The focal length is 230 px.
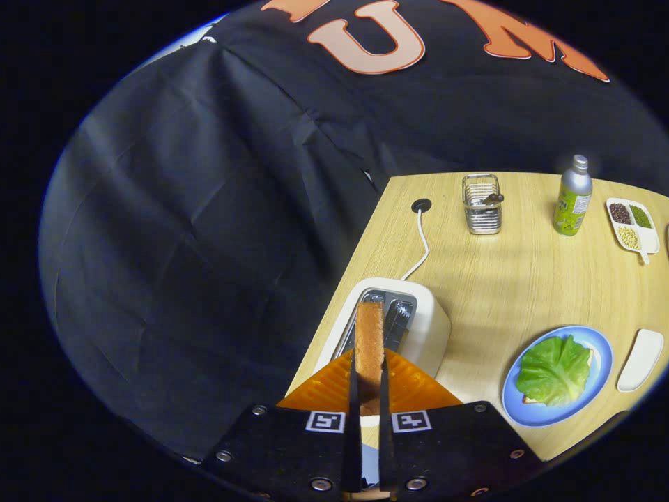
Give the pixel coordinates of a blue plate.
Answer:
(597, 348)

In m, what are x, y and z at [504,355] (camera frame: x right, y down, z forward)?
(0.264, 0.194, 0.253)

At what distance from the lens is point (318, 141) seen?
802 mm

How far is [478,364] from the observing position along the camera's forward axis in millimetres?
272

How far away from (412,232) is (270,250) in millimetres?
513

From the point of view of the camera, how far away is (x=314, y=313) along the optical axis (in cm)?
95.4

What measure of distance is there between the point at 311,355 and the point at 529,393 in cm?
48.0

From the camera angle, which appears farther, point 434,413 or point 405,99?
point 405,99

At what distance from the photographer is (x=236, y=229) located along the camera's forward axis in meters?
0.713

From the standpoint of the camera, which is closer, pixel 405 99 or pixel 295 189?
pixel 405 99

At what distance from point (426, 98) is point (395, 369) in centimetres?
72.9

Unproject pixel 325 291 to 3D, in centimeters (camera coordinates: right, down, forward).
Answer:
(-4.2, 20.4, 101.2)

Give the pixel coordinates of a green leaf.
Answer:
(556, 369)

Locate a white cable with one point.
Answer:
(422,243)

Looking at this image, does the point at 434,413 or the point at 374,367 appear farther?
the point at 374,367

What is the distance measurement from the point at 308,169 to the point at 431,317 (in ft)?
2.636

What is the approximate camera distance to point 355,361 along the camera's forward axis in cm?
11.8

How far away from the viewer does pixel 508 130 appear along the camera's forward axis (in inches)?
15.83

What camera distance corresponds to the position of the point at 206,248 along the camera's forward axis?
642 mm

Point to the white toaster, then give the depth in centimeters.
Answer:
(420, 321), 22.8 centimeters

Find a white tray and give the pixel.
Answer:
(640,358)

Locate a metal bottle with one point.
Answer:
(572, 196)

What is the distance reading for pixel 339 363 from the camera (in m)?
0.121
